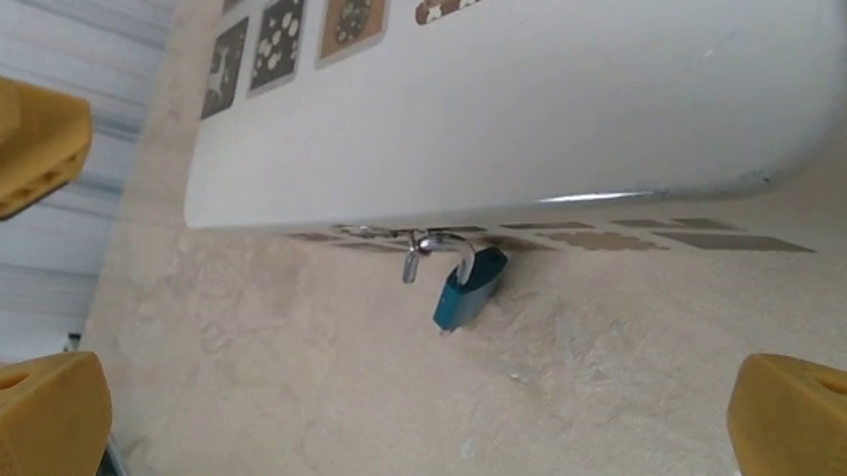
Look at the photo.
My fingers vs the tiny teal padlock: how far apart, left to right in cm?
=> 1.4 cm to the right
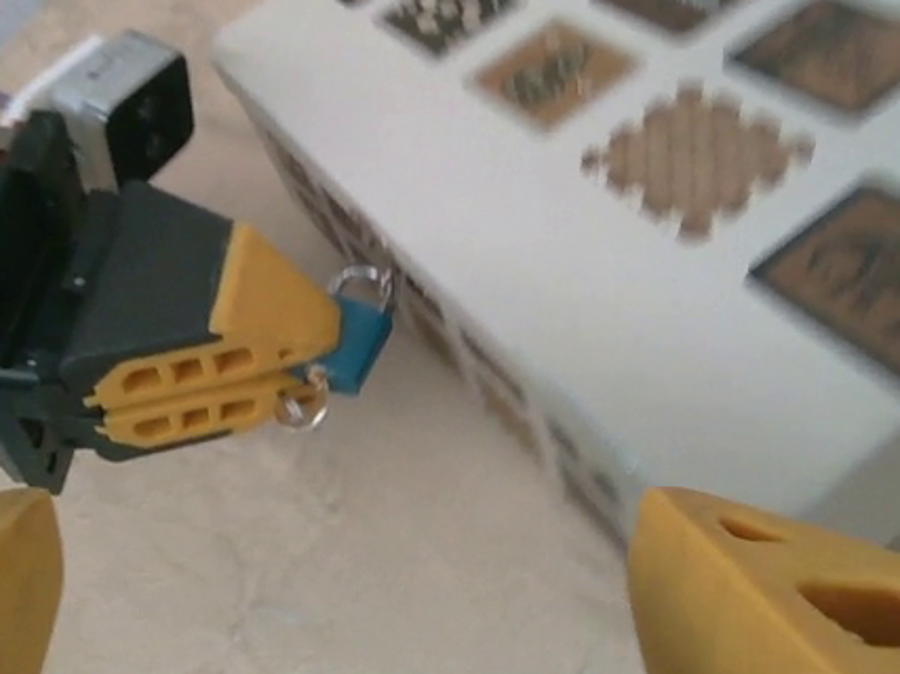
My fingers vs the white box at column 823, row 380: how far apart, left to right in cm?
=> 9.2 cm to the right
